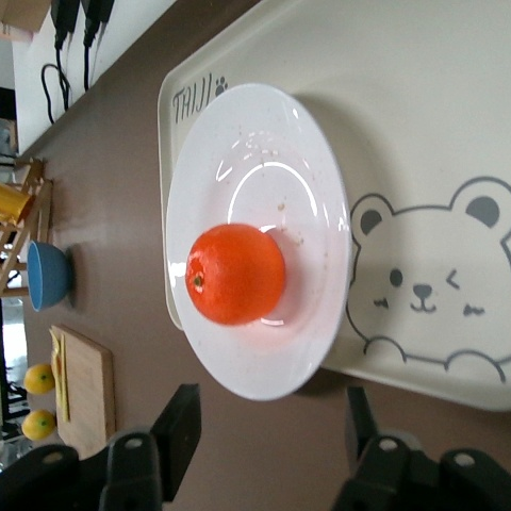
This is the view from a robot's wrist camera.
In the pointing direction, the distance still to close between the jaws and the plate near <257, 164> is 7 inches.
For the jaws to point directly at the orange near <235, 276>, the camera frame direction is up.
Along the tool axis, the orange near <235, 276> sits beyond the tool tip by 4 inches.
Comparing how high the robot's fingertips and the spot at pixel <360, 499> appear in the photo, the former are higher.
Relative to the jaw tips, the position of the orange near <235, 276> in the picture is higher.
